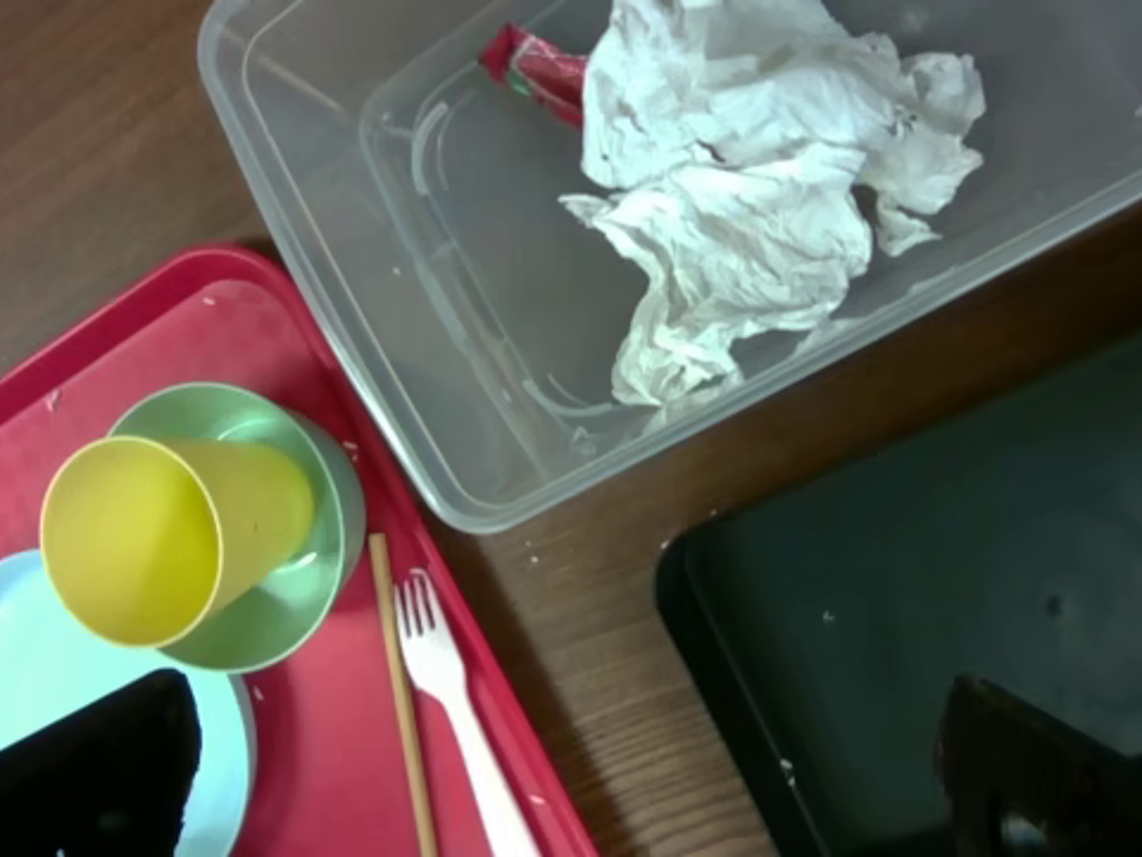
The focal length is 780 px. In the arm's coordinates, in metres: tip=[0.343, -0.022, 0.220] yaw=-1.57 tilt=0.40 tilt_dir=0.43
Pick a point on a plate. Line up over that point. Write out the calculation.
Plate: at (20, 665)
Where the gripper would land: (666, 477)
Gap right in the picture: about -0.326 m
Gap up in the picture: about -0.108 m
Picture right, in the arm's axes = (cos(yaw), sin(yaw)) = (cos(-1.57), sin(-1.57)) = (0.001, -1.000)
Picture up, in the arm's axes = (-sin(yaw), cos(yaw)) = (1.000, 0.001)
Move = gap right * picture right + gap up * picture up = -0.326 * (0.001, -1.000) + (-0.108) * (1.000, 0.001) = (-0.108, 0.326) m
Target = tip + move = (0.343, -0.022) + (-0.108, 0.326) = (0.235, 0.304) m
Length of the move = sqrt((-0.108)^2 + 0.326^2) = 0.343 m
Lined up to begin with (within 0.02 m)? 0.343 >= 0.02, so no
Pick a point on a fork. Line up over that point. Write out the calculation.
Fork: at (434, 658)
Where the gripper would land: (666, 477)
Gap right in the picture: about -0.099 m
Gap up in the picture: about -0.082 m
Picture right, in the arm's axes = (cos(yaw), sin(yaw)) = (cos(-1.57), sin(-1.57)) = (0.001, -1.000)
Picture up, in the arm's axes = (-sin(yaw), cos(yaw)) = (1.000, 0.001)
Move = gap right * picture right + gap up * picture up = -0.099 * (0.001, -1.000) + (-0.082) * (1.000, 0.001) = (-0.082, 0.099) m
Target = tip + move = (0.343, -0.022) + (-0.082, 0.099) = (0.261, 0.077) m
Length of the move = sqrt((-0.082)^2 + 0.099^2) = 0.129 m
Lined up to begin with (within 0.02 m)? 0.129 >= 0.02, so no
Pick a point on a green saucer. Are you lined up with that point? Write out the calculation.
Green saucer: at (265, 627)
Where the gripper would land: (666, 477)
Gap right in the picture: about -0.166 m
Gap up in the picture: about -0.065 m
Picture right, in the arm's axes = (cos(yaw), sin(yaw)) = (cos(-1.57), sin(-1.57)) = (0.001, -1.000)
Picture up, in the arm's axes = (-sin(yaw), cos(yaw)) = (1.000, 0.001)
Move = gap right * picture right + gap up * picture up = -0.166 * (0.001, -1.000) + (-0.065) * (1.000, 0.001) = (-0.065, 0.166) m
Target = tip + move = (0.343, -0.022) + (-0.065, 0.166) = (0.278, 0.144) m
Length of the move = sqrt((-0.065)^2 + 0.166^2) = 0.178 m
Lined up (within 0.02 m)? 0.178 >= 0.02, so no
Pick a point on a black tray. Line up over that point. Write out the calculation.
Black tray: at (1074, 548)
Where the gripper would land: (666, 477)
Gap right in the picture: about 0.156 m
Gap up in the picture: about -0.023 m
Picture right, in the arm's axes = (cos(yaw), sin(yaw)) = (cos(-1.57), sin(-1.57)) = (0.001, -1.000)
Picture up, in the arm's axes = (-sin(yaw), cos(yaw)) = (1.000, 0.001)
Move = gap right * picture right + gap up * picture up = 0.156 * (0.001, -1.000) + (-0.023) * (1.000, 0.001) = (-0.023, -0.156) m
Target = tip + move = (0.343, -0.022) + (-0.023, -0.156) = (0.320, -0.178) m
Length of the move = sqrt((-0.023)^2 + (-0.156)^2) = 0.158 m
Lined up to begin with (within 0.02 m)? 0.158 >= 0.02, so no
